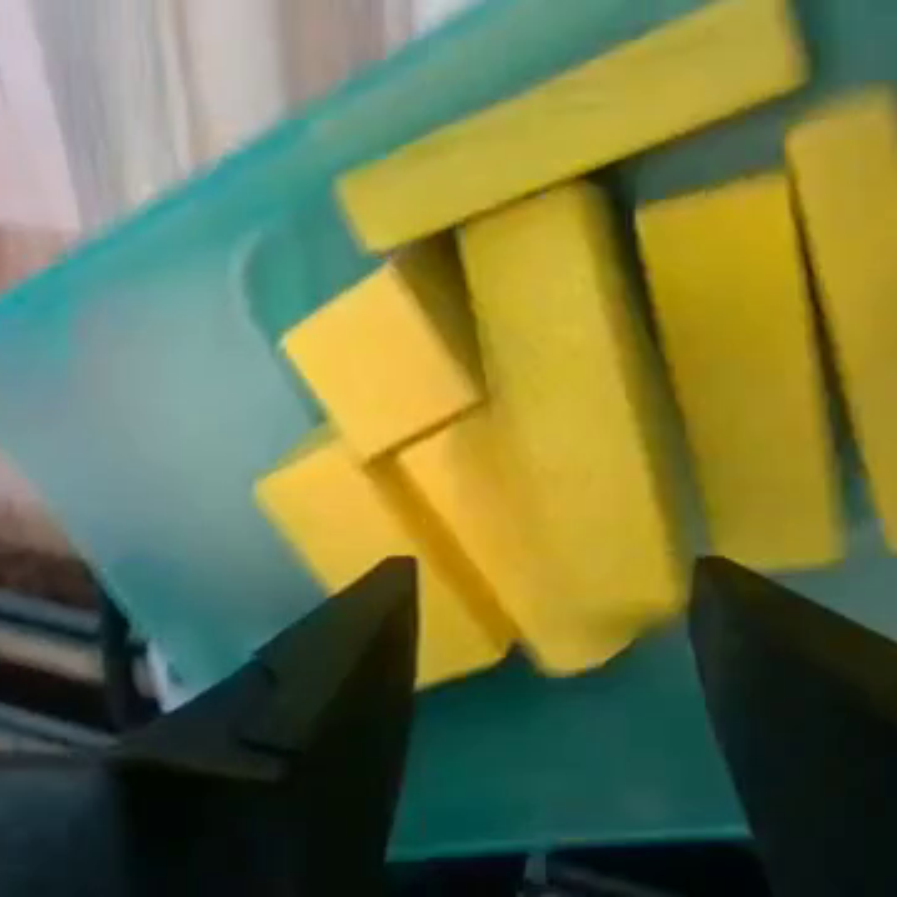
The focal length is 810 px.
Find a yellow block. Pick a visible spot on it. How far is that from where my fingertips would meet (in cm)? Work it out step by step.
Where the fingertips would meet: pixel (547, 598), depth ≈ 11.0 cm
Yellow block: pixel (718, 61), depth ≈ 11.4 cm
Forward = object depth - fingertip depth = 11.4 - 11.0 = 0.4 cm
Right of the fingertips ≈ 2.5 cm
Down from the fingertips ≈ -7.5 cm
Total distance = √(forward² + right² + down²) = √(0.4² + 2.5² + (-7.5)²) = 7.9 cm
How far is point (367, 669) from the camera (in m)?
0.080
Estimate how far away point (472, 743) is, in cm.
20.0
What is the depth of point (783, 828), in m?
0.079
